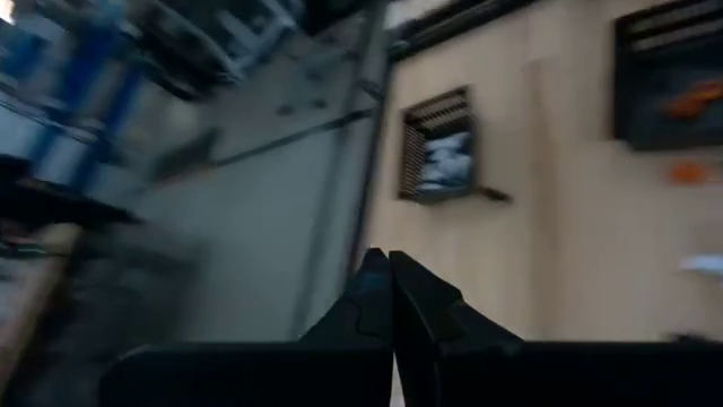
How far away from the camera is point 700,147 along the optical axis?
34.7 centimetres

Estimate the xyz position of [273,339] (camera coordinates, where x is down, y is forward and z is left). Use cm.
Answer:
(70.3, 192.9, 47.7)

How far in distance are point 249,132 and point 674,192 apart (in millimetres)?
3288

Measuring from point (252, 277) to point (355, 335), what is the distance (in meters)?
2.392

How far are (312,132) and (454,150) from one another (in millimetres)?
2166

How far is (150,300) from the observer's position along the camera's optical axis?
3.060 meters

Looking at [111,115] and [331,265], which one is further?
[111,115]

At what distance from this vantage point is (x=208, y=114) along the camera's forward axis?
4178mm

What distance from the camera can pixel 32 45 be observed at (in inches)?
140.03

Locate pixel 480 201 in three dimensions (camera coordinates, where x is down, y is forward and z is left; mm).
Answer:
(-6, 476, -152)

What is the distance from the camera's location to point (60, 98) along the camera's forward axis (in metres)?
3.783

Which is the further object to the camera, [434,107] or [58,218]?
[58,218]

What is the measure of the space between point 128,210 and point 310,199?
125.21 inches

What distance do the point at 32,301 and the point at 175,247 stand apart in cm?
99.4

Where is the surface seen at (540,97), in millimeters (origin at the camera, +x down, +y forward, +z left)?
(-144, 482, -234)

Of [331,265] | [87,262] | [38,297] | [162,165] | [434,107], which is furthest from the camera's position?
[162,165]

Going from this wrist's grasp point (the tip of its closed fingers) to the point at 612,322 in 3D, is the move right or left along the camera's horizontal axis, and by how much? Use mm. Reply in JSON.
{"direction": "right", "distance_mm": 220}

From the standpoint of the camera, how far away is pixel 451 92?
52.4 cm

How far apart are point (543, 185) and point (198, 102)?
4.916 metres

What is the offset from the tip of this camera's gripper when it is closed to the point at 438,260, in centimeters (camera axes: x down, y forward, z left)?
(5.2, 37.1, -8.8)

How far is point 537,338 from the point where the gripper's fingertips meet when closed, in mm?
329

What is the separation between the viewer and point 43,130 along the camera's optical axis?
3.734m

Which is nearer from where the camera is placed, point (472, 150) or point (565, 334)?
point (565, 334)

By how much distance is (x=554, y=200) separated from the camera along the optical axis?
416 millimetres

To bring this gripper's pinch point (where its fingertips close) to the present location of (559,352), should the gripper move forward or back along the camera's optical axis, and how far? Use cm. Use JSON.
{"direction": "back", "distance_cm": 7.4}

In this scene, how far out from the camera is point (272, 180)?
2.659m

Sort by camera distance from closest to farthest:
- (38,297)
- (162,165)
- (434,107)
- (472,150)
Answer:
(472,150)
(434,107)
(38,297)
(162,165)
